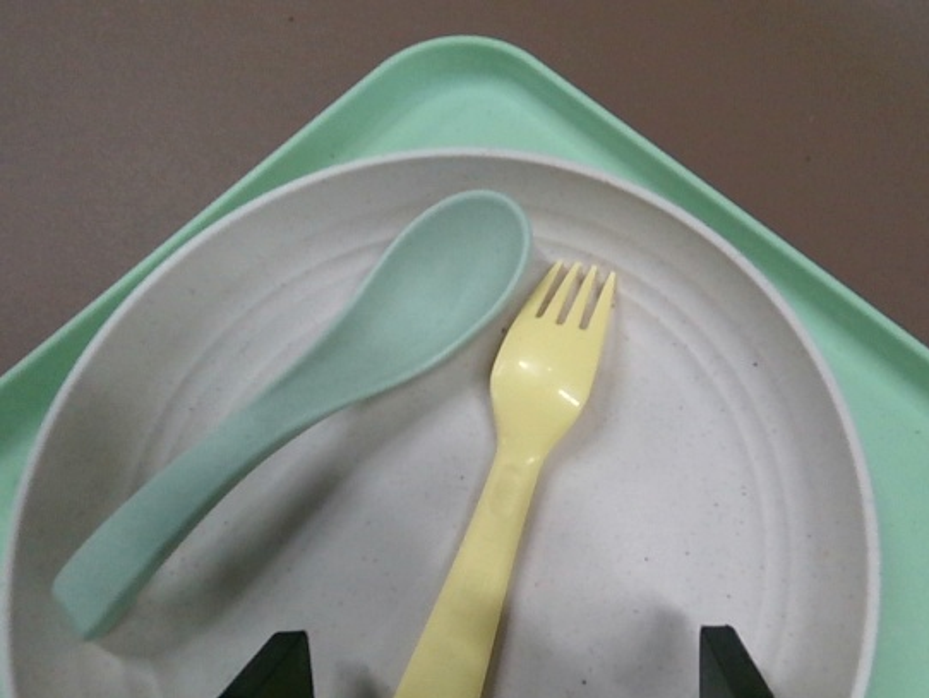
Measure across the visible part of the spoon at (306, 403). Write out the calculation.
Physical span ≈ 14.2 cm
Opposite edges: (71, 619), (520, 208)
Span in the image = √((520 - 71)² + (619 - 208)²) = 609 px
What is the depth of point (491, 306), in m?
0.173
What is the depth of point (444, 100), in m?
0.212
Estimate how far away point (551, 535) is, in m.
0.169
